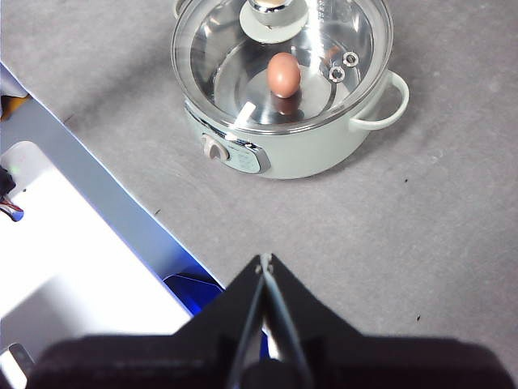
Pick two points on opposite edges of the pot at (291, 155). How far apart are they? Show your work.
Actual size: about 23.6 cm
Opposite edges: (182, 89), (409, 89)
Size in the image = 409 - 182 = 227 px
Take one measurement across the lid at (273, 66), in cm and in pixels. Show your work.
Actual size: about 22.9 cm
Opposite edges: (174, 66), (385, 66)
Size in the image = 385 - 174 = 211 px
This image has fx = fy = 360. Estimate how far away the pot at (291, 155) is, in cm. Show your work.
Distance = focal length * actual size / size in the image = 360 * 23.6 / 227 = 37.4 cm
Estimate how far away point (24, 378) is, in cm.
42.1
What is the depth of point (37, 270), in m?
0.474
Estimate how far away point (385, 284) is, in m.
0.427
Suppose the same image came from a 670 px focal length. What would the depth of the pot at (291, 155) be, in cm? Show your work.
Distance = focal length * actual size / size in the image = 670 * 23.6 / 227 = 69.7 cm
